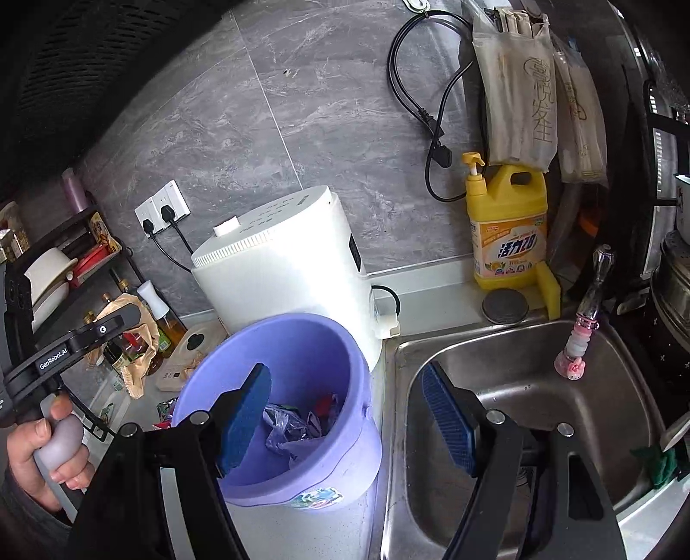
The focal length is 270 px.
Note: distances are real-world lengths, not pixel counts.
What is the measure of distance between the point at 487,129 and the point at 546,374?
0.434 metres

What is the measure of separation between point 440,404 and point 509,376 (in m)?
0.412

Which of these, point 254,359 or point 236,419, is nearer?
point 236,419

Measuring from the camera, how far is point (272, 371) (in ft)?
0.987

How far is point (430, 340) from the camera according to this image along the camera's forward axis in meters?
0.396

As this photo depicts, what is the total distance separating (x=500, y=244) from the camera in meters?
0.361

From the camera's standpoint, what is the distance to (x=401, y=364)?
38.0 centimetres

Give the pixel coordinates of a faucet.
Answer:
(591, 310)

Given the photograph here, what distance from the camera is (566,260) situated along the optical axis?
0.363 m

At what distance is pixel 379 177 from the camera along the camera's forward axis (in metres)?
0.411

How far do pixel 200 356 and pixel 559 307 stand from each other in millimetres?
662

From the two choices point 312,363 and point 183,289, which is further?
point 183,289

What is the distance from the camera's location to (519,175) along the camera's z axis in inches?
12.42

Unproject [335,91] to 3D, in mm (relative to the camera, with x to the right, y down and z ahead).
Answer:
(-15, -326, 330)

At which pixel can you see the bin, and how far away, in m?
[301, 474], 0.131 m

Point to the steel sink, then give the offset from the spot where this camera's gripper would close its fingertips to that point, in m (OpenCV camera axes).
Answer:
[517,387], offset (0.320, 0.135, 0.265)

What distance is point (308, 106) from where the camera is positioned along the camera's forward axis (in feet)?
1.148

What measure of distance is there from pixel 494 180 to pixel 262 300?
1.204 feet

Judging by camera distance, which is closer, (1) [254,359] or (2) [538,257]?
(1) [254,359]

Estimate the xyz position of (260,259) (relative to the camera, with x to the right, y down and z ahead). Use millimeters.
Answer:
(-86, -36, 260)
